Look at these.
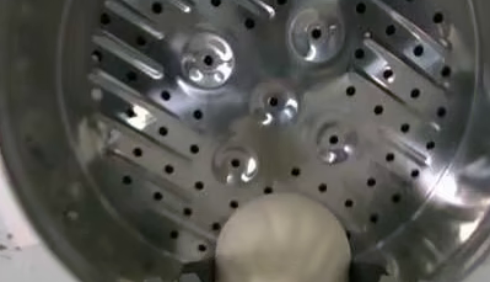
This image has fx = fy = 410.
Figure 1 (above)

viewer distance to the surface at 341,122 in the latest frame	287 millimeters.
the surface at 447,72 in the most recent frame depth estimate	275 millimeters.
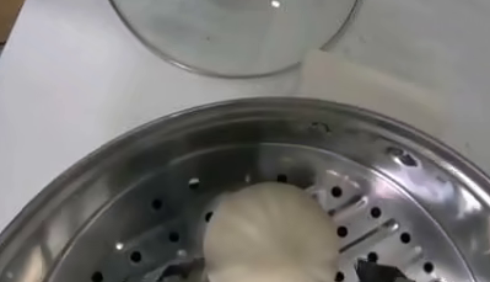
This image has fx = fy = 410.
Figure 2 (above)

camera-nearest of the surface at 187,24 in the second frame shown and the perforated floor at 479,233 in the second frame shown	The perforated floor at 479,233 in the second frame shown.
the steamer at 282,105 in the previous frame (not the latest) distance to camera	284 millimeters.
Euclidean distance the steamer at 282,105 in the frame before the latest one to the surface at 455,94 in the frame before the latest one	120 millimeters.
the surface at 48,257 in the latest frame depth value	198 millimeters.
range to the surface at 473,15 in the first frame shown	259 millimeters.
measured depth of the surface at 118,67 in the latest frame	419 millimeters.
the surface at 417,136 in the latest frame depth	191 millimeters.
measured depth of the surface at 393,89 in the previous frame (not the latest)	279 millimeters.
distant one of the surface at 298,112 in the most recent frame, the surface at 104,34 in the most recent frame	The surface at 104,34 in the most recent frame.
